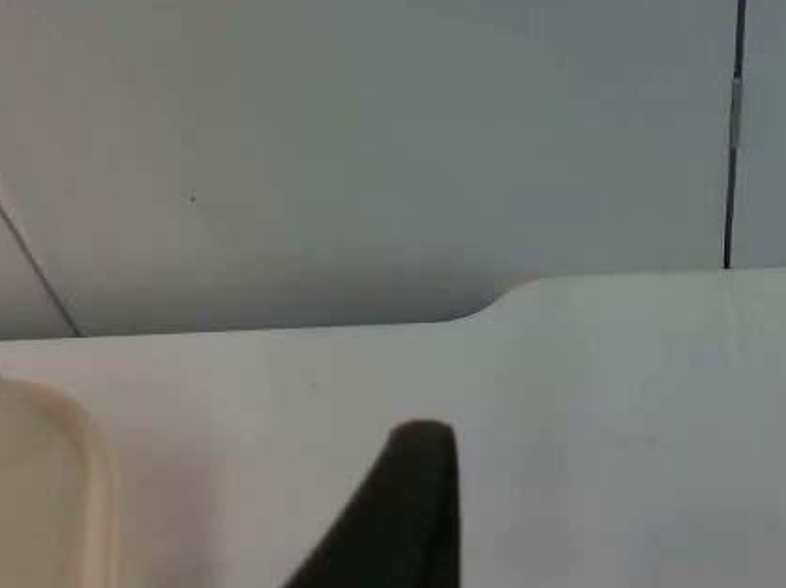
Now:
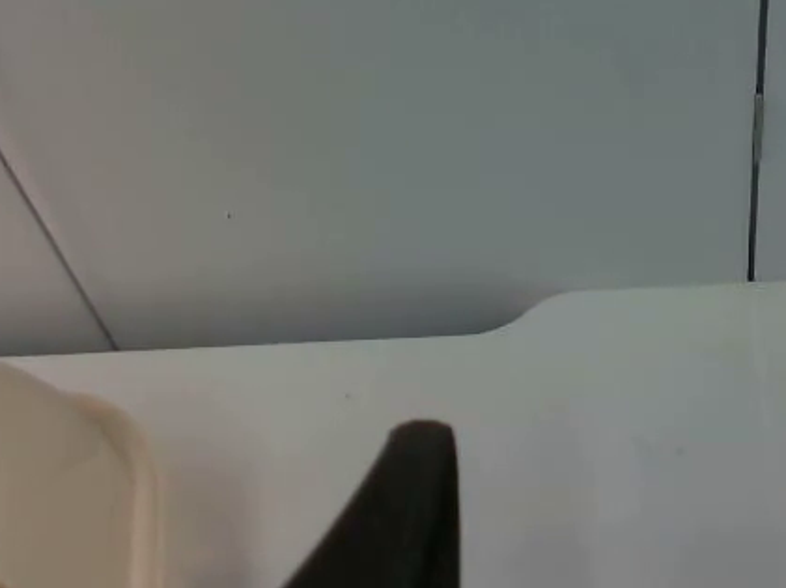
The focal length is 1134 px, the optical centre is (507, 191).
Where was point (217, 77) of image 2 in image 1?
[179, 56]
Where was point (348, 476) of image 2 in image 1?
[315, 467]
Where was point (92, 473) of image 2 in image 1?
[43, 467]
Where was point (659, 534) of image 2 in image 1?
[632, 527]
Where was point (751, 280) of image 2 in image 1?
[727, 267]
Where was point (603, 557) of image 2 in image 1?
[575, 549]
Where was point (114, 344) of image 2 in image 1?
[76, 329]
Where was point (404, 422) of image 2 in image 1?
on the gripper
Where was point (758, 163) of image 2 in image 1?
[736, 149]
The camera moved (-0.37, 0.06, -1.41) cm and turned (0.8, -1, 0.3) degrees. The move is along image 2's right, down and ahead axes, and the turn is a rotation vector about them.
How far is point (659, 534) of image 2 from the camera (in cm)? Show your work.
In image 1: (632, 527)
Lens distortion: small
Without the rotation = (632, 527) rotated by (-0.8, 1, -0.3) degrees = (654, 544)
Parallax in y = 544 - 534 = 10 px
Pixels from centre = 544 - 191 = 353 px
Depth = (focal length * move down - pixels from centre * move ahead) / parallax = (1134 * 0.06 - 353 * (-1.41)) / 10 = (68.04 - (-497.73)) / 10 = 565.77 / 10 = 56.6 cm
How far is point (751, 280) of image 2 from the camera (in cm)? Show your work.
In image 1: (727, 267)
Lens distortion: small
Without the rotation = (727, 267) rotated by (-0.8, 1, -0.3) degrees = (748, 282)
Parallax in x = 748 - 751 = -3 px, too small to triangulate
Estimated depth: about 66.6 cm
